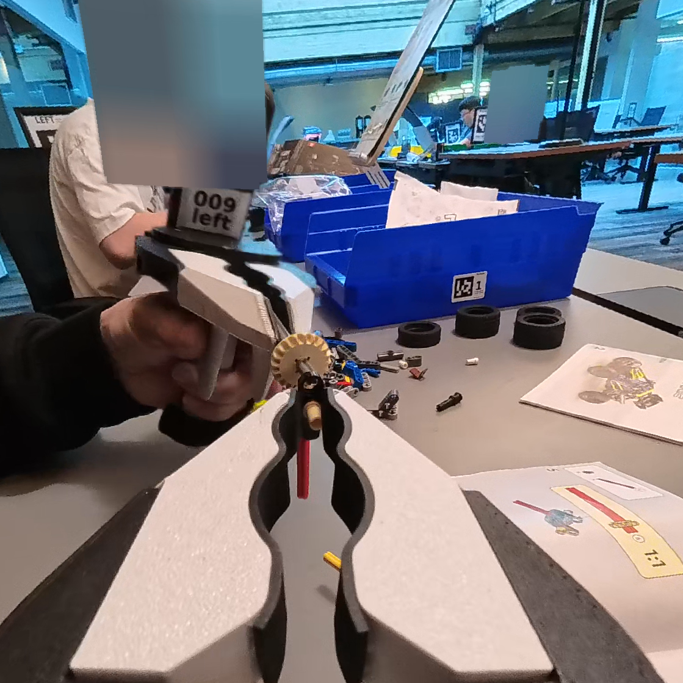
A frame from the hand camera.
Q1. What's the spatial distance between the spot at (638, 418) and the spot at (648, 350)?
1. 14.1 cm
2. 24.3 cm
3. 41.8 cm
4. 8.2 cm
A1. 1. 14.1 cm

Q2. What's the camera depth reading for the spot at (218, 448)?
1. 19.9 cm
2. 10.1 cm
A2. 2. 10.1 cm

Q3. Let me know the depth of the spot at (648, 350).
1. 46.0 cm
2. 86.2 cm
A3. 1. 46.0 cm

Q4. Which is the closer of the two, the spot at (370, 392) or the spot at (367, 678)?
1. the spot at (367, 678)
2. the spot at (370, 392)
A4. 1. the spot at (367, 678)

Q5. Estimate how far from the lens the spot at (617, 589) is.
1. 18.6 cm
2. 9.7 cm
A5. 1. 18.6 cm

